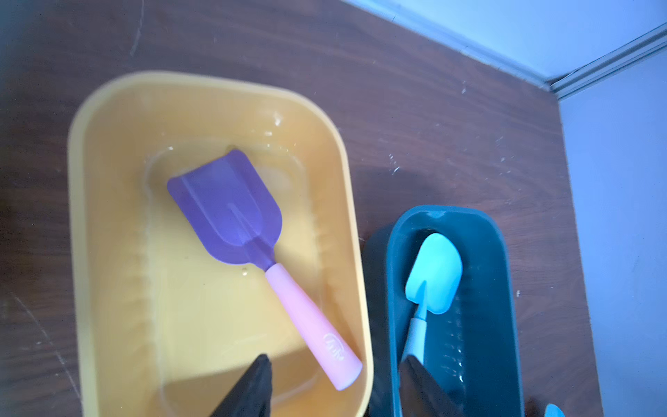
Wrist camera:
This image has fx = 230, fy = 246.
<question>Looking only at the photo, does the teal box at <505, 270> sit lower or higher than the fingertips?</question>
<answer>Higher</answer>
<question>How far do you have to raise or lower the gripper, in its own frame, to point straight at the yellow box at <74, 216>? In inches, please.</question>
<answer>1.4 inches up</answer>
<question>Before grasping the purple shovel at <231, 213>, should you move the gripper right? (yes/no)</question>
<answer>No</answer>
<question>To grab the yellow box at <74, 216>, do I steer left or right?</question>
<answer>Left</answer>
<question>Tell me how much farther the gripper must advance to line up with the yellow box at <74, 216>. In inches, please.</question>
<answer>Around 1.8 inches</answer>
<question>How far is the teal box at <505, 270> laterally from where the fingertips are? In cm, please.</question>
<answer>19.3 centimetres to the right</answer>
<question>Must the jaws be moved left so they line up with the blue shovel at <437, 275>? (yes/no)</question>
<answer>No</answer>
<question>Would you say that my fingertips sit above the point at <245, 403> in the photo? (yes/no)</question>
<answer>Yes</answer>
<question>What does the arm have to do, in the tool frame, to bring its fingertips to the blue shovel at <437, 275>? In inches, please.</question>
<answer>5.0 inches to the right, 3.8 inches down, 6.3 inches forward</answer>
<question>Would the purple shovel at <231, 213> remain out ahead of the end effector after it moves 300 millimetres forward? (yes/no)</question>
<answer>No</answer>
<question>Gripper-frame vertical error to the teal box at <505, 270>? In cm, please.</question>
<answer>7.8 centimetres down</answer>
